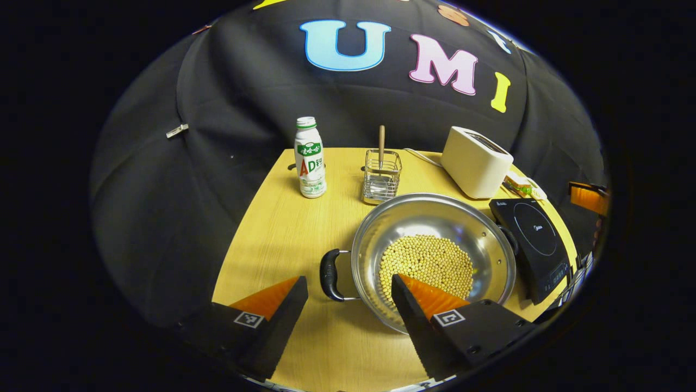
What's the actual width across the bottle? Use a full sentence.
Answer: From the image, the width of the bottle is estimated at 5.8 cm.
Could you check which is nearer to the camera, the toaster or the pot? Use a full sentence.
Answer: Out of the toaster and the pot, closest to the camera is the pot.
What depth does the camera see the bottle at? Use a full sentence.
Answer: Looking through the camera, the bottle is about 32.9 cm away.
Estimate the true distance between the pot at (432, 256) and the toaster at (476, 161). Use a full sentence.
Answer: The estimated distance from the toaster to the pot is 30.8 cm.
